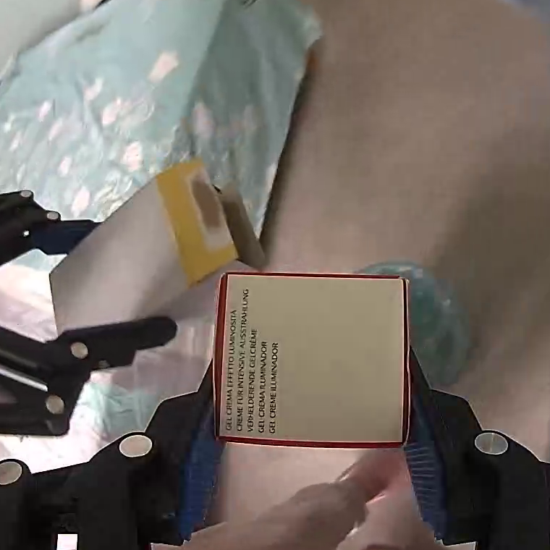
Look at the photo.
| grip width for the small box near (308, 350) | 4 centimetres |
| the small box near (308, 350) camera depth | 10 centimetres |
